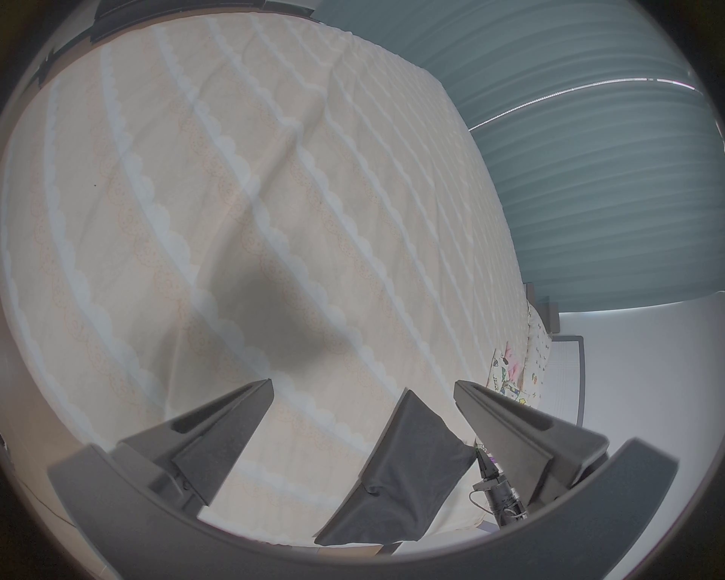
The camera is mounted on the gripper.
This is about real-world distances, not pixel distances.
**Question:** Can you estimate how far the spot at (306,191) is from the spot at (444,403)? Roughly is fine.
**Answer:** ~38 centimeters

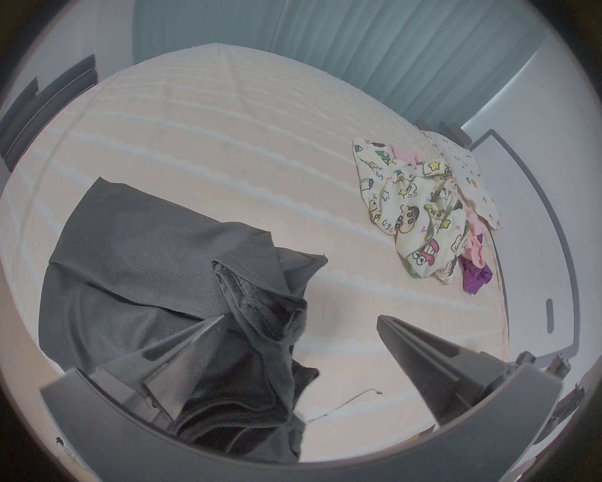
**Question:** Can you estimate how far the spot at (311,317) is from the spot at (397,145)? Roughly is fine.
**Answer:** ~59 centimeters

